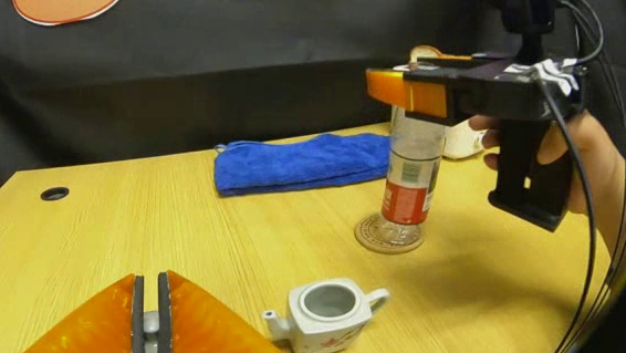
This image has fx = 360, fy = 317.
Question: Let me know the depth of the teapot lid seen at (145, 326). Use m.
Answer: 0.100 m

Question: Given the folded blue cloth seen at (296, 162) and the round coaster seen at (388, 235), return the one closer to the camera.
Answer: the round coaster

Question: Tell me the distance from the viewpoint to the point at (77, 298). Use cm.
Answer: 27.5 cm

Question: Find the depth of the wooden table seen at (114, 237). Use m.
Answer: 0.392 m

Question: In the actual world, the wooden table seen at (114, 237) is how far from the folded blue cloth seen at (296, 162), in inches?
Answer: 12.5 in

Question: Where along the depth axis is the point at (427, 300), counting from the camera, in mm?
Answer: 331 mm

